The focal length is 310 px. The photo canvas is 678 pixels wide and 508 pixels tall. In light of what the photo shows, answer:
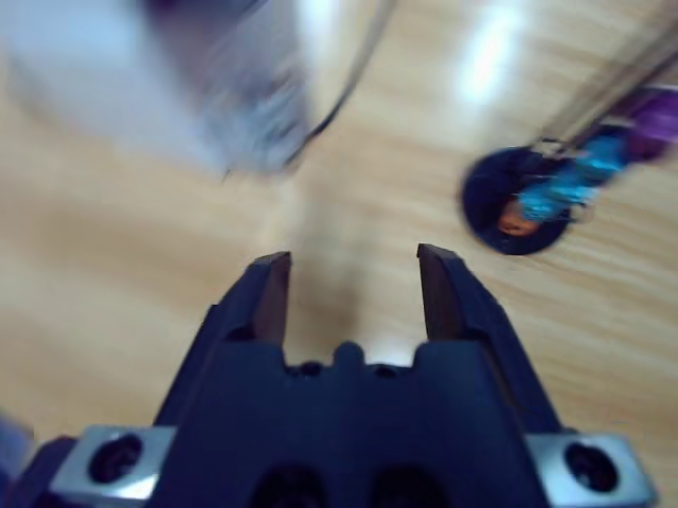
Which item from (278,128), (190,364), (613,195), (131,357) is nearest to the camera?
(190,364)

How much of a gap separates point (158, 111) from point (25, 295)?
0.752 feet

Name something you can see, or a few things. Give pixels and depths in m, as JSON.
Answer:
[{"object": "capsule rack", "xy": [525, 206], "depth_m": 0.246}]

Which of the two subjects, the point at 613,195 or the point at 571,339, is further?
the point at 613,195

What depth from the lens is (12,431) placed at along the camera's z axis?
0.871ft

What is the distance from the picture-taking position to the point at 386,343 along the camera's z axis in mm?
285

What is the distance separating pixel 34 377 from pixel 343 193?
13.25 inches

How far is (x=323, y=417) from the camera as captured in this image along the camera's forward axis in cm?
4.8

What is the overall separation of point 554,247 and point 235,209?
0.31 meters

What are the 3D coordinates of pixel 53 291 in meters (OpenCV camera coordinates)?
(-0.280, 0.021, 0.295)

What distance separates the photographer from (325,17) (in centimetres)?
34.7

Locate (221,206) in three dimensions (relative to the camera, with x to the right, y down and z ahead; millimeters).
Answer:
(-124, -61, 309)

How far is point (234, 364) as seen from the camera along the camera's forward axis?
0.185ft

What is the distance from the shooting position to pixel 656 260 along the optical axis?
29.9cm

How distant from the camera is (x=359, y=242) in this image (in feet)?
0.99

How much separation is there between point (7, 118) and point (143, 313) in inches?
10.91

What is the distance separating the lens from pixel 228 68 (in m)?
0.18

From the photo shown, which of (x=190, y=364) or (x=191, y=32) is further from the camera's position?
(x=191, y=32)
